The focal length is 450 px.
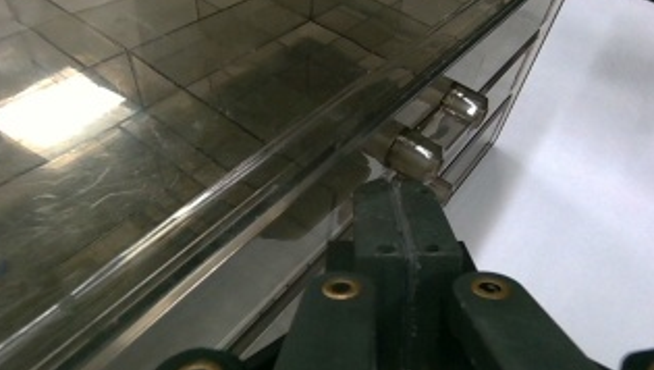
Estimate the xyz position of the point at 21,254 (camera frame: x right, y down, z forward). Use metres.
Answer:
(-0.103, 0.024, 0.156)

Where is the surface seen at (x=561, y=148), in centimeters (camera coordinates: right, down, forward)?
(13.0, -2.0, 24.3)

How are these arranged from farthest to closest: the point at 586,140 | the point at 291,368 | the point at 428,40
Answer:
1. the point at 586,140
2. the point at 428,40
3. the point at 291,368

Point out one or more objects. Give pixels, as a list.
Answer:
- drawer knob (414, 156)

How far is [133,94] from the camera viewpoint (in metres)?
0.215

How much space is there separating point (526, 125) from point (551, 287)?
0.105 meters

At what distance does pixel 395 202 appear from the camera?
99 mm

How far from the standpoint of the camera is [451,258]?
77 millimetres

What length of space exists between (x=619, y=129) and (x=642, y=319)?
0.420 ft

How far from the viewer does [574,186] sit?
0.738ft

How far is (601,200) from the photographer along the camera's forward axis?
0.220 meters

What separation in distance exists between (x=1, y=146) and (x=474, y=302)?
0.199 meters

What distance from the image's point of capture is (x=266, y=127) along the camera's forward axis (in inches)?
8.36

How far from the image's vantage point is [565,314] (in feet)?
0.581

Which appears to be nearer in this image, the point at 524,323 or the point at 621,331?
the point at 524,323

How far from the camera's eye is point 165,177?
187 millimetres

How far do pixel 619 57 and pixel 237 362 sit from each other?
361mm

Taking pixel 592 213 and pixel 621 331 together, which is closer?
pixel 621 331
